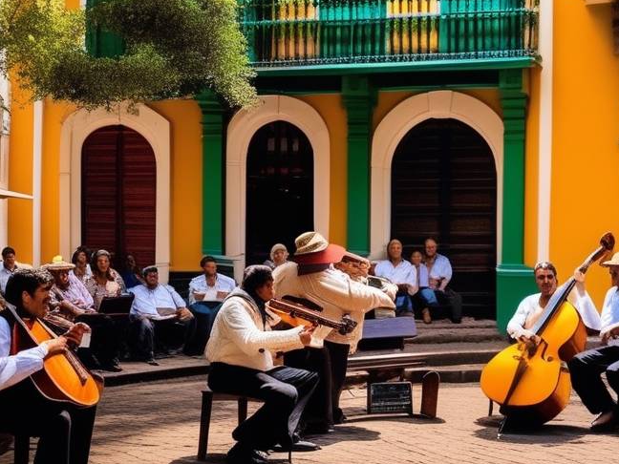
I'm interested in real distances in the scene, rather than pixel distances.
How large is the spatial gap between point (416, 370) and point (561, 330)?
7.67ft

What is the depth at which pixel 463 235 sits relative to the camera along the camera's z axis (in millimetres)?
16773

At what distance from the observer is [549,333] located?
9.38 meters

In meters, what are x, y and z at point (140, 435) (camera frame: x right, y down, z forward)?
(-1.36, 1.65, 9.62)

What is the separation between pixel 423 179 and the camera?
17.0 metres

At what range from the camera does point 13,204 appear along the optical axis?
63.2 ft

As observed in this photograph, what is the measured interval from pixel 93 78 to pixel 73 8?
21.2ft

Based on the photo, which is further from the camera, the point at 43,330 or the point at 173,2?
the point at 173,2

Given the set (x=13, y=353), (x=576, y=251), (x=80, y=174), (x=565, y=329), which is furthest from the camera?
(x=80, y=174)

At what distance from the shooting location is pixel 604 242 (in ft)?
30.7

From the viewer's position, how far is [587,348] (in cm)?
1434

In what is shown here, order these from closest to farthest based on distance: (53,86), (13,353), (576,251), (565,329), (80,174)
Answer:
(13,353)
(565,329)
(53,86)
(576,251)
(80,174)

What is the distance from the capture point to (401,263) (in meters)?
16.0

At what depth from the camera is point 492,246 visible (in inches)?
654

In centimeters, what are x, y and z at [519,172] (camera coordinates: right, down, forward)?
(286, -81, 1592)

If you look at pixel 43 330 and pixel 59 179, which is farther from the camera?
pixel 59 179

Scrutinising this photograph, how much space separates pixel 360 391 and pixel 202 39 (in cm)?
426

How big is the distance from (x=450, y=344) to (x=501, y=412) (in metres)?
5.31

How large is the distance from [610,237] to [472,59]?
22.0ft

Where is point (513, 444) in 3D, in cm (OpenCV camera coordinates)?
(158, 164, 910)

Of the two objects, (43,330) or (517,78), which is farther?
(517,78)

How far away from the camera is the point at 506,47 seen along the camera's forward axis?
1563 cm

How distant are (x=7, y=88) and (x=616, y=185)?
9895mm
